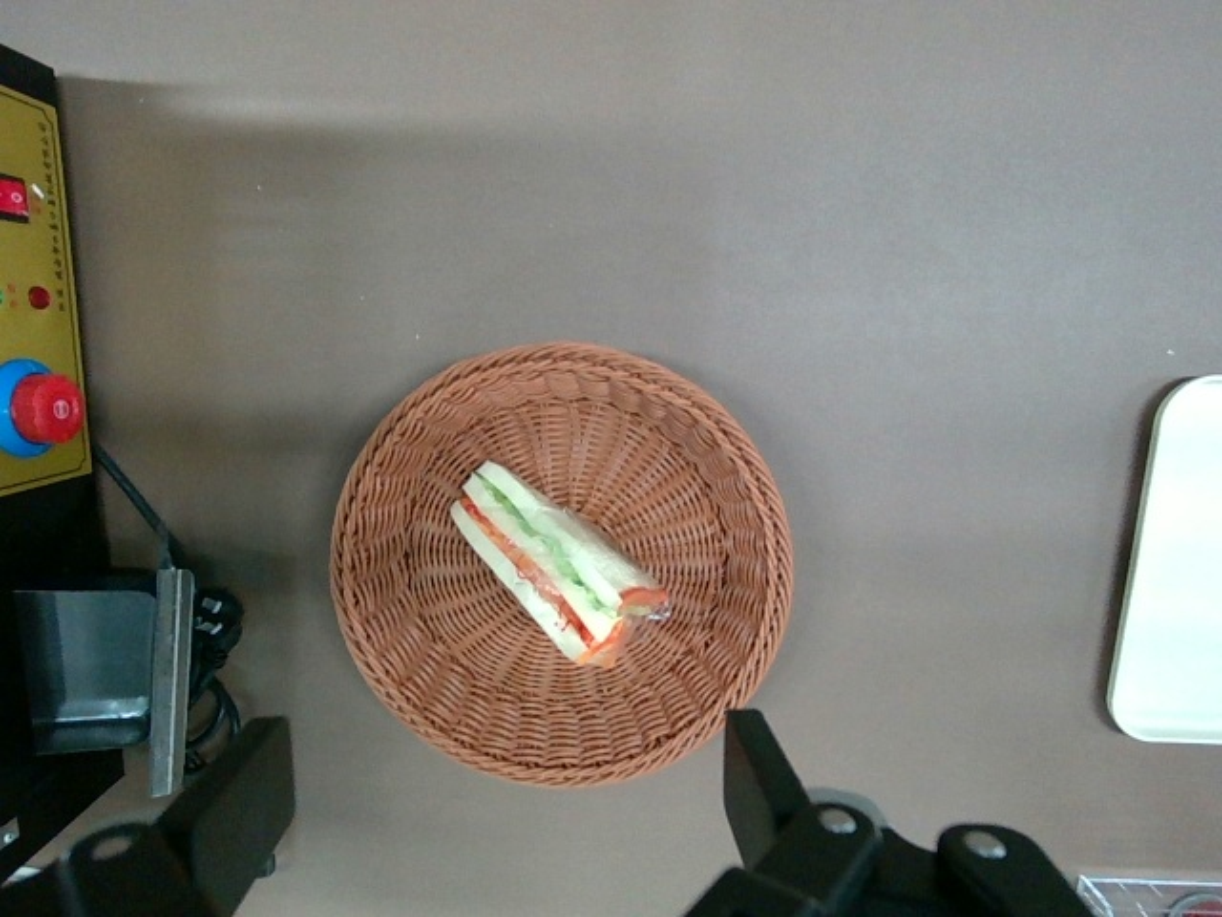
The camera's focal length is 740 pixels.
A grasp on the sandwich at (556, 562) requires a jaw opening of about 5.7cm.
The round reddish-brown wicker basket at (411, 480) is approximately 29.3cm in width.
